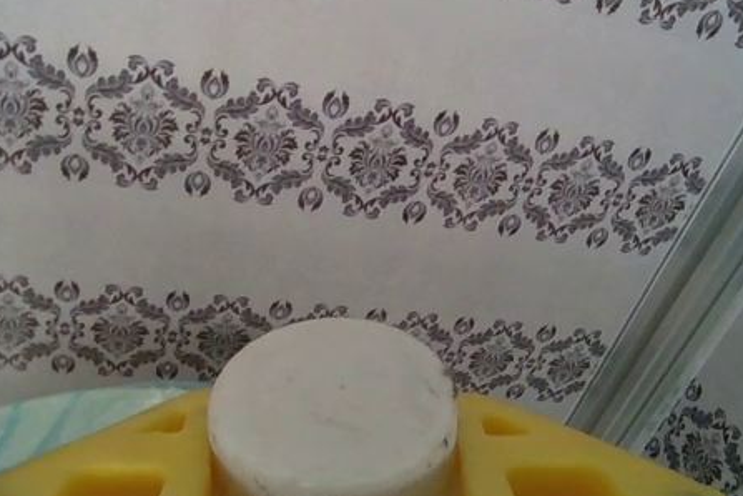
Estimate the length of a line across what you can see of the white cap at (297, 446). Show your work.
Physical size ≈ 2.7 cm
Opposite edges: (211, 446), (454, 446)
Apparent size = 454 - 211 = 243 px
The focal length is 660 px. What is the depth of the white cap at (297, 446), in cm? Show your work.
Depth = focal length · physical size / apparent size = 660 · 2.7 / 243 = 7.3 cm
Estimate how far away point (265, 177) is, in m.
0.340
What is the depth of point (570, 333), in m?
0.436
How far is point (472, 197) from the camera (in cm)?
36.7
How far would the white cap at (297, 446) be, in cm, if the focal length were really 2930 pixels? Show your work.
Depth = focal length · physical size / apparent size = 2930 · 2.7 / 243 = 32.6 cm
